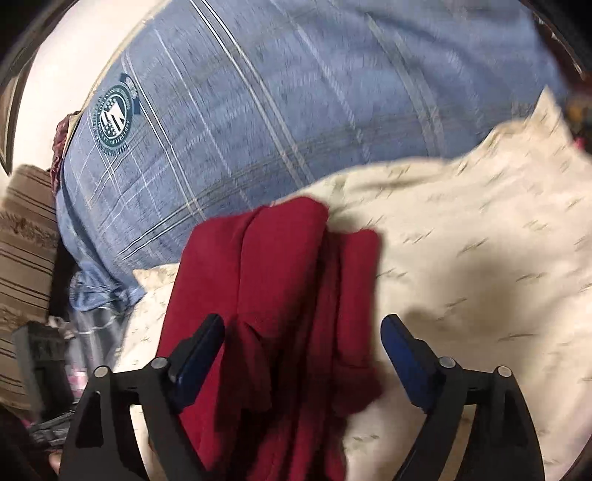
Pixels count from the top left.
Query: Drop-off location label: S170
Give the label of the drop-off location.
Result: S170
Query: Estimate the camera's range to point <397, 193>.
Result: 8.2 inches
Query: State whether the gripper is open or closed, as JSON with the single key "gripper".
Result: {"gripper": "open"}
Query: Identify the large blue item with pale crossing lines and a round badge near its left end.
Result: It is a piece of blue plaid fabric, like a garment or cushion.
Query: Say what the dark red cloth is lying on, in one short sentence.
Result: The dark red cloth is on the cream patterned fabric.
